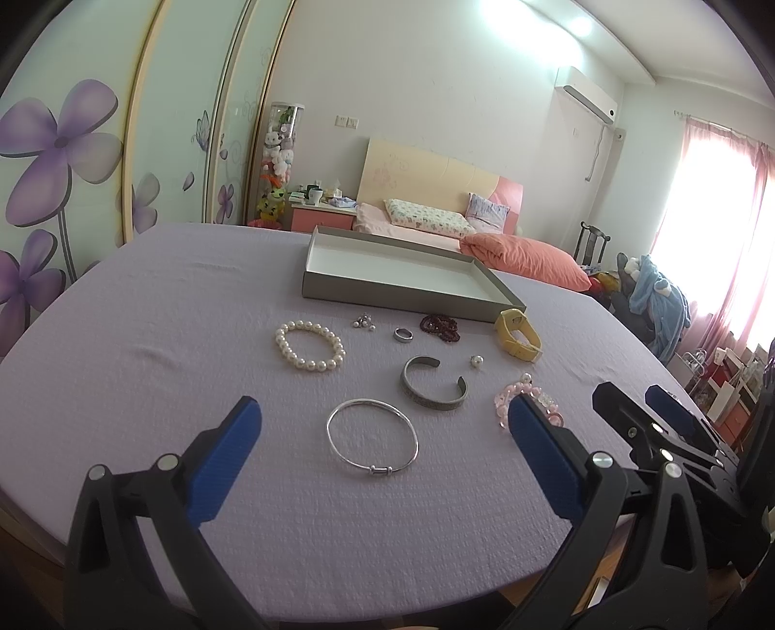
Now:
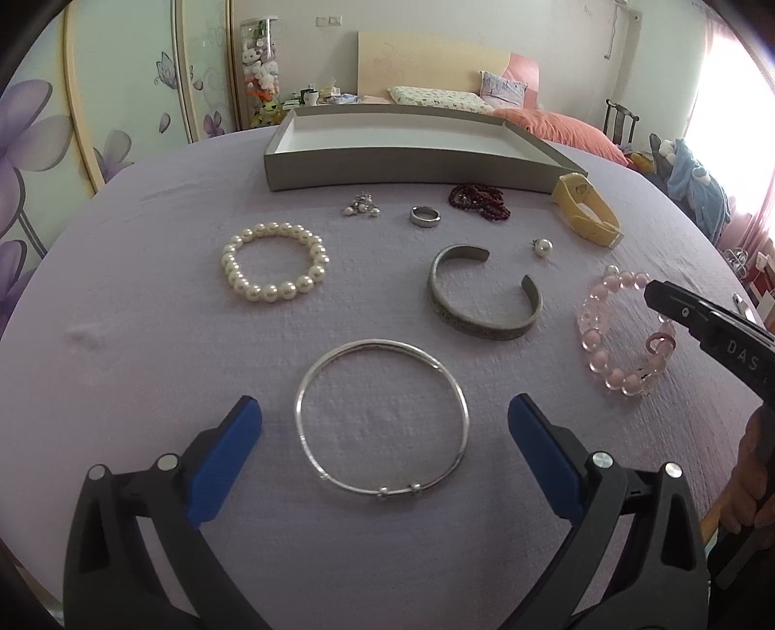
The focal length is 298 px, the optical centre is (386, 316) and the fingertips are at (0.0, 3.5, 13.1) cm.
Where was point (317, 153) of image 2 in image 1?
[340, 279]
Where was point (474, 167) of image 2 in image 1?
[440, 303]
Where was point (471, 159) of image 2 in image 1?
[439, 298]
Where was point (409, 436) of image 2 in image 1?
[385, 449]
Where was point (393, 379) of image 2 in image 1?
[378, 421]
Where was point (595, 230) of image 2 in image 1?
[520, 350]
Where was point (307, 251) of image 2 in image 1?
[331, 346]
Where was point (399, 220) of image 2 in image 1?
[387, 335]
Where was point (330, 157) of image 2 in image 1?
[347, 283]
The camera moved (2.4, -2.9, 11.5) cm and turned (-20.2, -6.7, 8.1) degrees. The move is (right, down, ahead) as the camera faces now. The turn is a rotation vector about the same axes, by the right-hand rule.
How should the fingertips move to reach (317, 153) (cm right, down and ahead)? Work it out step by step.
Same point in image 1: (340, 279)
Lens distortion: too large to triangulate
Estimated depth ≈ 20.4 cm
Right of the camera ≈ -5.4 cm
Down from the camera ≈ -12.7 cm
Offset = (right, down, depth) - fingertips = (-5.4, -12.7, 20.4) - (0.0, 3.5, 13.1) = (-5.4, -16.2, 7.3) cm
Between the fingers? no
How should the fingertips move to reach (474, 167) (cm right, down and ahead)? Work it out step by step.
Same point in image 1: (440, 303)
Lens distortion: too large to triangulate
Estimated depth ≈ 23.3 cm
Right of the camera ≈ 7.8 cm
Down from the camera ≈ -13.2 cm
Offset = (right, down, depth) - fingertips = (7.8, -13.2, 23.3) - (0.0, 3.5, 13.1) = (7.8, -16.7, 10.2) cm
Between the fingers? no
